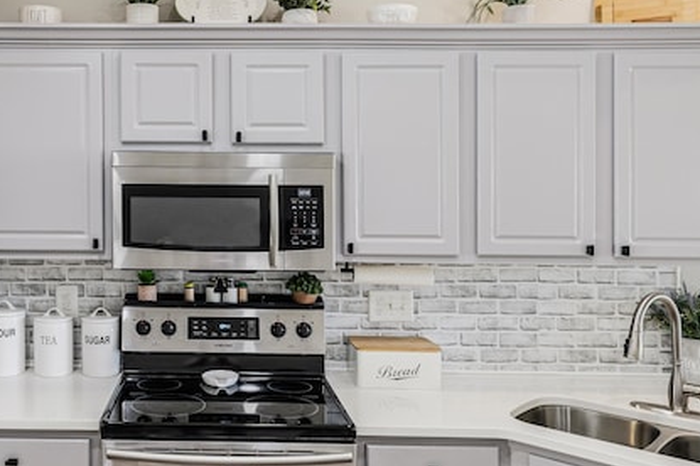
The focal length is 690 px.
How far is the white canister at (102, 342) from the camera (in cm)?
260.4
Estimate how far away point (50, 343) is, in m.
2.592
